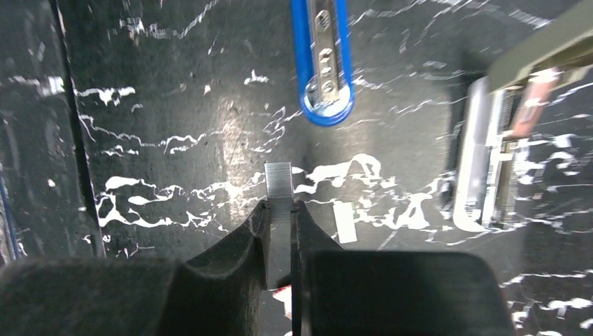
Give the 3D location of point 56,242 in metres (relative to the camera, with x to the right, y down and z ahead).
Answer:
(-0.194, 0.057, 0.241)

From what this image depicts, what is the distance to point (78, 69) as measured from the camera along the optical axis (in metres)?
0.21

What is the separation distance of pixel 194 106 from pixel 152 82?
0.03 meters

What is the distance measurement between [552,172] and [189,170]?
0.851ft

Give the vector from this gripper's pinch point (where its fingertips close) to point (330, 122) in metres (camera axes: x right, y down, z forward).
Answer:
(0.030, -0.050, 0.055)

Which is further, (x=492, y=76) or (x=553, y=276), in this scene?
(x=553, y=276)

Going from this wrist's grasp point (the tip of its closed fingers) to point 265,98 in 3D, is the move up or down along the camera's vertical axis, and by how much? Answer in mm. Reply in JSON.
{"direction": "up", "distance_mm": 68}

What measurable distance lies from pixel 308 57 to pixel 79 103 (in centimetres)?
16.7

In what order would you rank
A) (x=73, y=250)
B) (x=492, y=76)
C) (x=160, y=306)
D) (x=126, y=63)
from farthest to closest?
(x=73, y=250)
(x=126, y=63)
(x=492, y=76)
(x=160, y=306)

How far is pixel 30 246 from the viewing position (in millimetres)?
242

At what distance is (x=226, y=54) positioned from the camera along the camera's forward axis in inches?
8.11

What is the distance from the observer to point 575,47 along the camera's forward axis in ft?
0.42

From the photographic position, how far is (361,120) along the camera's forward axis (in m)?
0.21

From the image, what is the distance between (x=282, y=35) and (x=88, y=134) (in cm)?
15.8

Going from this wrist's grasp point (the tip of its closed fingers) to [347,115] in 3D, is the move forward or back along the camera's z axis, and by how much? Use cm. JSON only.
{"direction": "forward", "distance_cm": 5.6}

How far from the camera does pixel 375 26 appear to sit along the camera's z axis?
199mm

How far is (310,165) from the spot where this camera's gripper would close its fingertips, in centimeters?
7.4

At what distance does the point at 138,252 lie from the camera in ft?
0.78

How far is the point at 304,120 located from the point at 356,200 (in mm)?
69

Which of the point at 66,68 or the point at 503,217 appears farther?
the point at 66,68

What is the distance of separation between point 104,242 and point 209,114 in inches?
5.25

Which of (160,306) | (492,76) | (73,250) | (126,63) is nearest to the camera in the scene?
(160,306)

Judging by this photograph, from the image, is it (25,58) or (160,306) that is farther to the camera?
(25,58)

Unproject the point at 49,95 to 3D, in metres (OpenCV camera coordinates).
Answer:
(-0.180, -0.055, 0.218)

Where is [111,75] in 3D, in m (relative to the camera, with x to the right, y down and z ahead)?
(-0.131, -0.067, 0.212)

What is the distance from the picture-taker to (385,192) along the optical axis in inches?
8.65

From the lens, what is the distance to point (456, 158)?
0.699 feet
